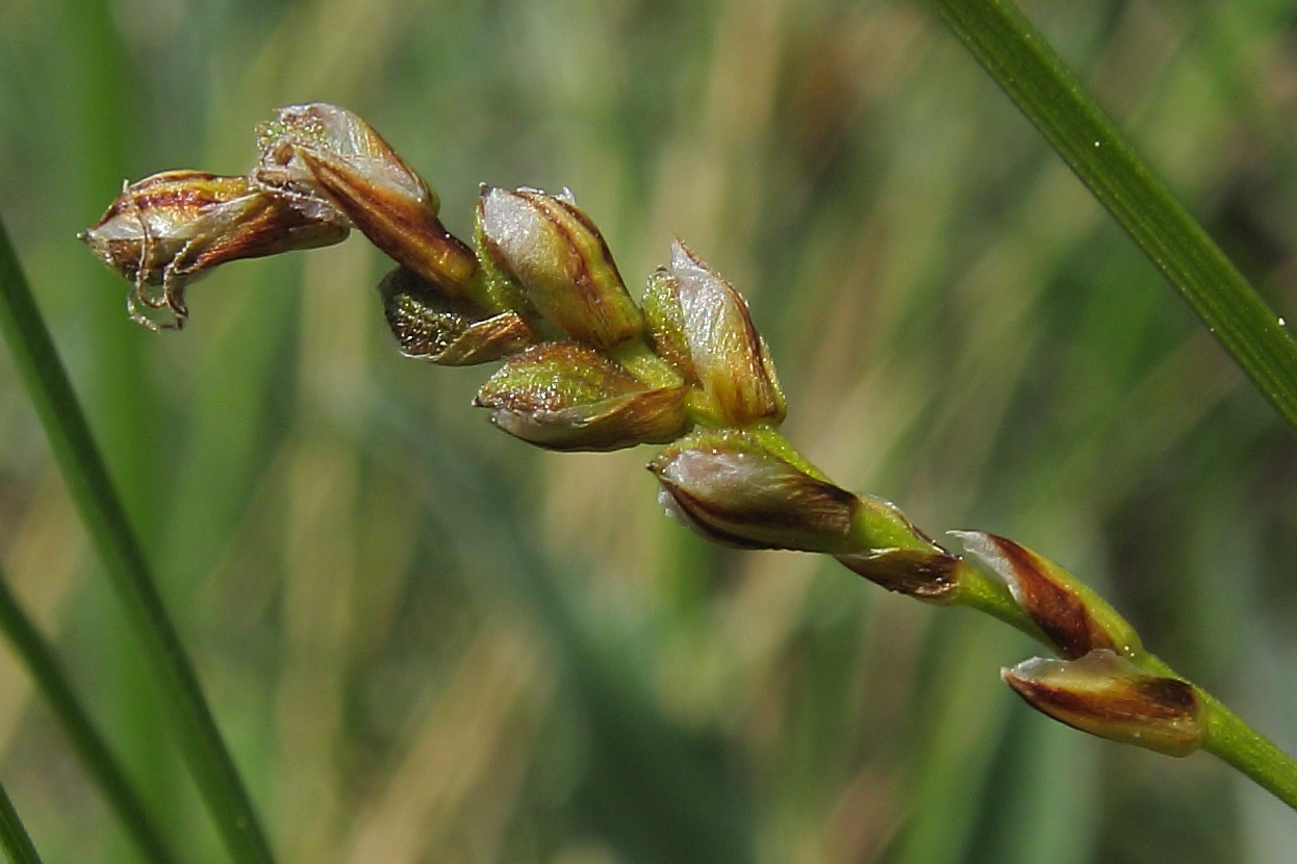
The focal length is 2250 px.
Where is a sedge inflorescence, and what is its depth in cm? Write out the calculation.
Location: (618, 384)
Opposite edges: (159, 174), (1195, 695)
Size in the image = sqrt((1195 - 159)^2 + (695 - 174)^2) = 1160 px
Actual size ≈ 1.7 cm
Depth = focal length * actual size / size in the image = 2250 * 1.7 / 1160 = 3.3 cm
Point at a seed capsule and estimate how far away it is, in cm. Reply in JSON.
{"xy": [198, 235], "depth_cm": 3.4}
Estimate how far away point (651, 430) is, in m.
0.033
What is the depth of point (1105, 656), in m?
0.034
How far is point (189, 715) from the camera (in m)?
0.040
